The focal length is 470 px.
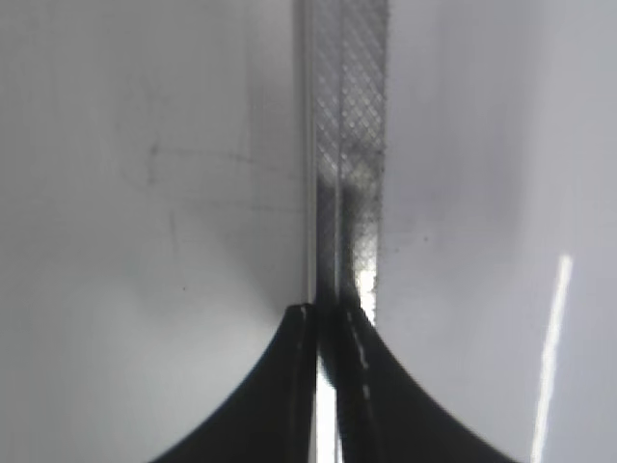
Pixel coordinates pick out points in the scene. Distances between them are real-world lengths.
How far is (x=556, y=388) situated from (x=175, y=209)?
0.12m

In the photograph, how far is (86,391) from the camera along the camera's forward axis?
4.86 inches

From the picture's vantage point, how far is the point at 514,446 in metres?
0.14

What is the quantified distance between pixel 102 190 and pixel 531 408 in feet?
0.43

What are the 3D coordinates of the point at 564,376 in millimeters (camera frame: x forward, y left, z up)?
(139, -74, -47)

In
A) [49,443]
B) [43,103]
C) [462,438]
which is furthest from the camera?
[49,443]

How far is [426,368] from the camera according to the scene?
0.13 meters

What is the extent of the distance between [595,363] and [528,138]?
0.07 metres

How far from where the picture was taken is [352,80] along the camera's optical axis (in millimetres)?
105

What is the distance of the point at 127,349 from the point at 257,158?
6.0cm

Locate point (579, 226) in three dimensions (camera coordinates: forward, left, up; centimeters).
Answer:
(12.5, -7.1, -0.3)

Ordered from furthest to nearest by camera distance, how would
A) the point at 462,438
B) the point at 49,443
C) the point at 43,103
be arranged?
the point at 49,443
the point at 43,103
the point at 462,438

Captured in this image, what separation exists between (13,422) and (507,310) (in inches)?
5.26

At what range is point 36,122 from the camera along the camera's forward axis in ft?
0.34

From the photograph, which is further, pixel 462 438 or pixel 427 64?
pixel 427 64

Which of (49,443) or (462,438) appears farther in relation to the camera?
(49,443)

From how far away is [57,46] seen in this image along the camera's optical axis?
0.10 meters

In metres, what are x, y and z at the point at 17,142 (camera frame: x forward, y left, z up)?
(0.104, 0.063, 0.016)

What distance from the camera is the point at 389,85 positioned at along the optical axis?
0.11 metres

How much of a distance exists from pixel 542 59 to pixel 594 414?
107 millimetres

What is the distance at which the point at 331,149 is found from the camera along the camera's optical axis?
10.8 cm

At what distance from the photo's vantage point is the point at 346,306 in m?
0.12
